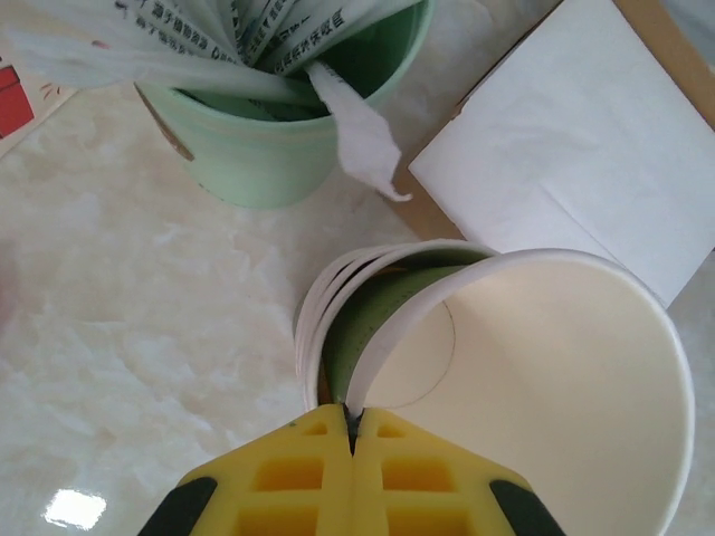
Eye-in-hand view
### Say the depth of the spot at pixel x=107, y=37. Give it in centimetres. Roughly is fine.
10

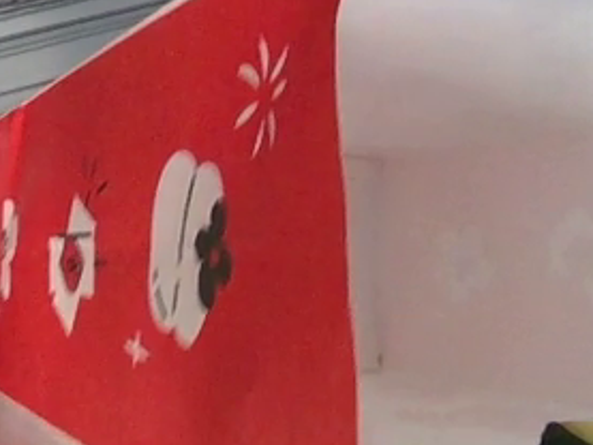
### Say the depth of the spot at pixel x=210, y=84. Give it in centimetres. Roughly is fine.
17

